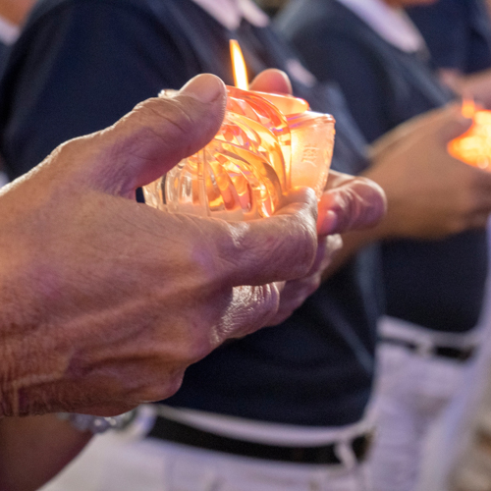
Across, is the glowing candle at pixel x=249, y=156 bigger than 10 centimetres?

no

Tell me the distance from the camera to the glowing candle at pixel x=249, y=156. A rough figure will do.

Somewhere near 37 centimetres.

